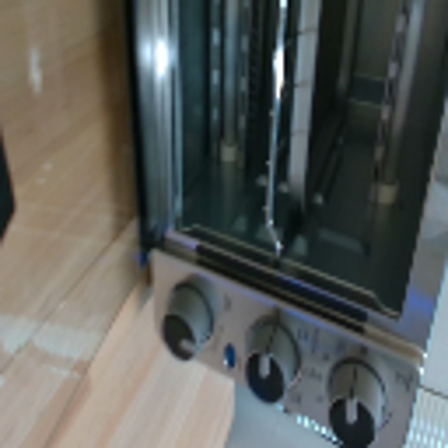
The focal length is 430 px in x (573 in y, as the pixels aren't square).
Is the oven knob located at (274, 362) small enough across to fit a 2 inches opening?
Yes.
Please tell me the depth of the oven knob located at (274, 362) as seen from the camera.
11 inches.
